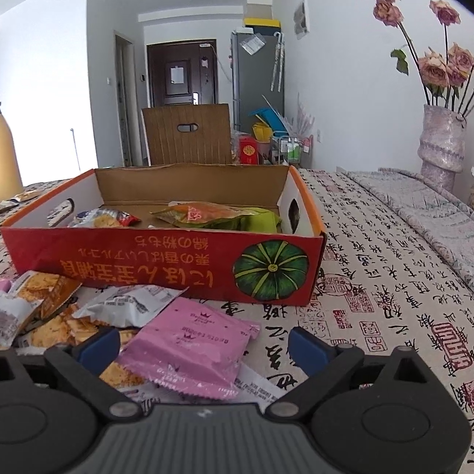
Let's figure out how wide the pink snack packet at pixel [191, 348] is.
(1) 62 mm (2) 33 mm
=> 1
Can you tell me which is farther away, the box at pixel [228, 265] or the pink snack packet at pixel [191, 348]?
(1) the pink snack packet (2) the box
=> 2
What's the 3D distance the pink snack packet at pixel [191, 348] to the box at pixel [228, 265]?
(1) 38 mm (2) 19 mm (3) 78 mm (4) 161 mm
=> 3
